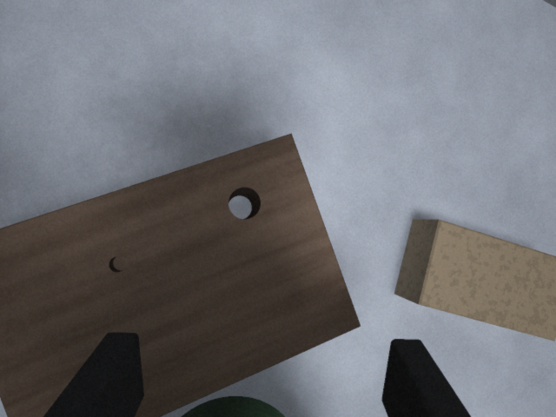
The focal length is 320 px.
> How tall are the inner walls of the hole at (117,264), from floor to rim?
approximately 0.4 cm
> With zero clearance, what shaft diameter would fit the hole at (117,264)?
approximately 0.5 cm
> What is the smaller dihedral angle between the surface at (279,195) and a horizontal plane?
approximately 0°
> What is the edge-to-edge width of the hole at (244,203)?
approximately 1.1 cm
